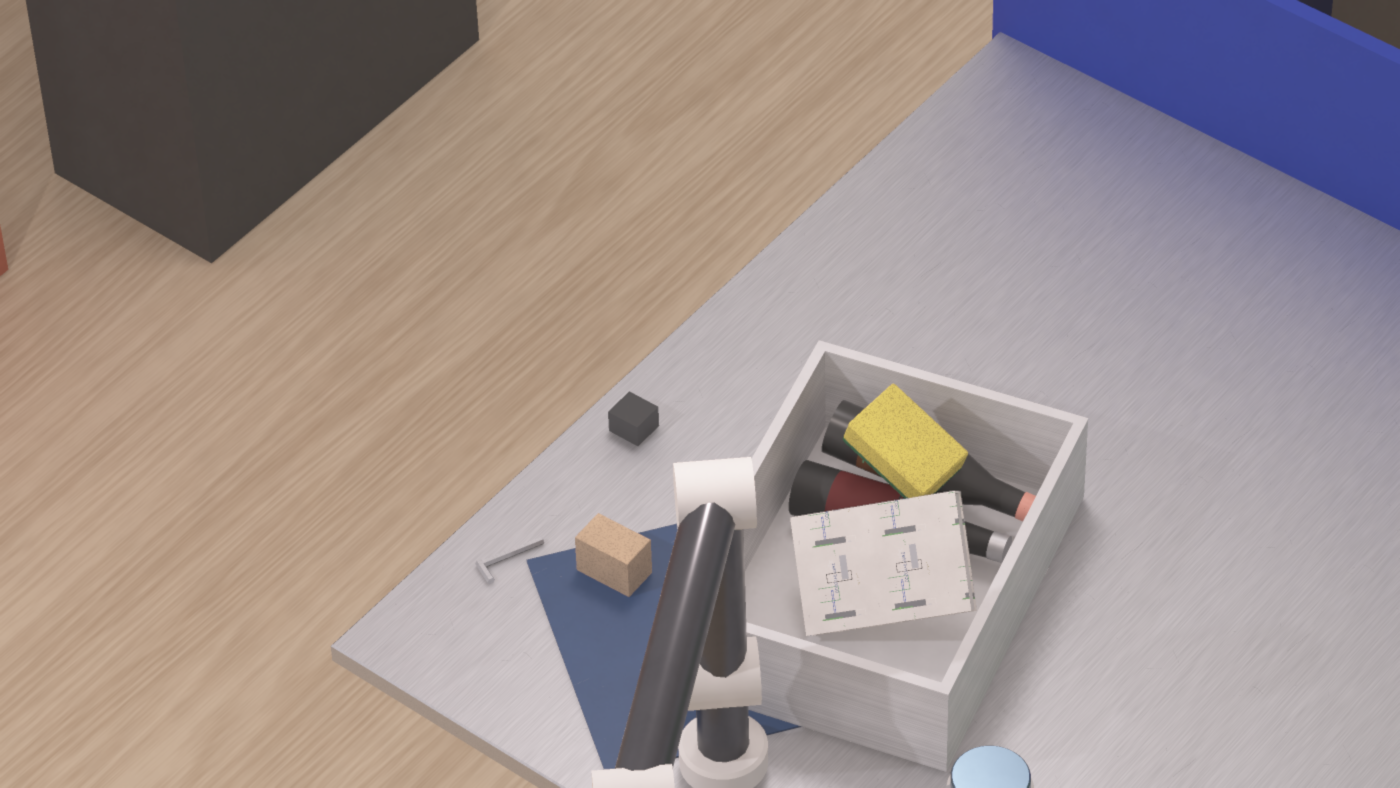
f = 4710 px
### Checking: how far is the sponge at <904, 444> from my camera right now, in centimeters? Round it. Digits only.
482

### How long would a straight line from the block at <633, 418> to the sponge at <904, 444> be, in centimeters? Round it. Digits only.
33

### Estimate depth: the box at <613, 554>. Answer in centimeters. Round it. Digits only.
483

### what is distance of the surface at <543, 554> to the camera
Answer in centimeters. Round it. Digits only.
491

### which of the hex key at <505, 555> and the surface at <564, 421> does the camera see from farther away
surface at <564, 421>

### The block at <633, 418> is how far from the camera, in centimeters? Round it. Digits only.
500

